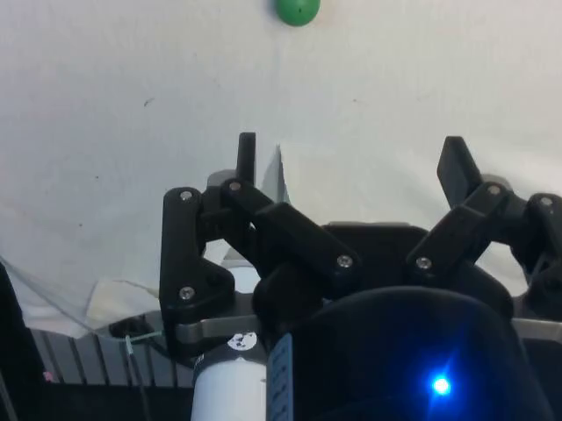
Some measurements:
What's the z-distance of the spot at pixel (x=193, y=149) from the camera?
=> 628 mm.
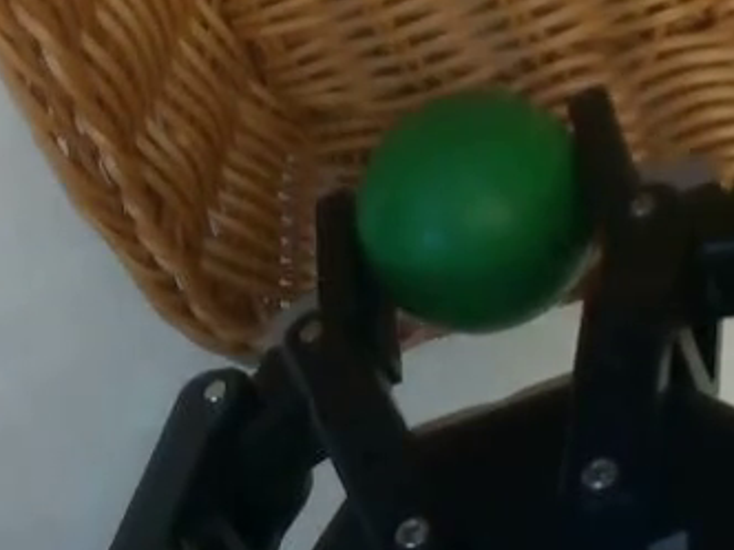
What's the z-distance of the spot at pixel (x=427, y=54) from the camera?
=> 313 mm.
